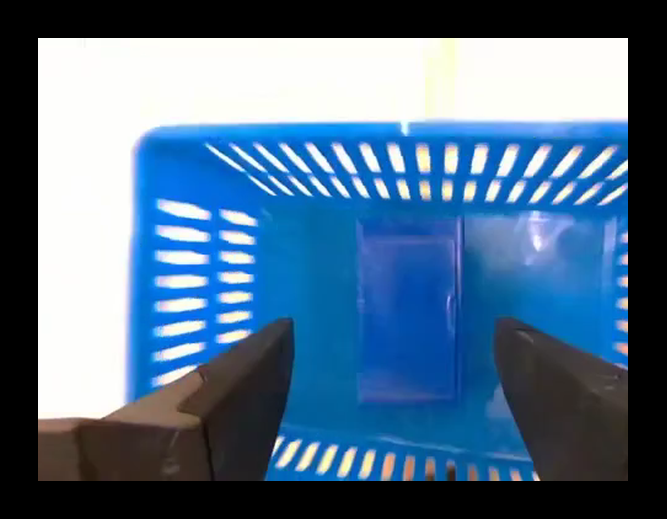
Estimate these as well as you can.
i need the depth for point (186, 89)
~17.7 centimeters
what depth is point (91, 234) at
~19.0 centimeters
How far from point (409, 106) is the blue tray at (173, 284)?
~10.6 centimeters
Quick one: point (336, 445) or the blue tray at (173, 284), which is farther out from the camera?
point (336, 445)
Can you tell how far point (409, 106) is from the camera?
~15.2 centimeters
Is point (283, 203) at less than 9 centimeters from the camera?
nope
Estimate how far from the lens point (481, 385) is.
~14.3 centimeters
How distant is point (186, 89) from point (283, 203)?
~7.1 centimeters
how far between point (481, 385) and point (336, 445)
~5.9 centimeters
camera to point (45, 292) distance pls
~19.7 centimeters
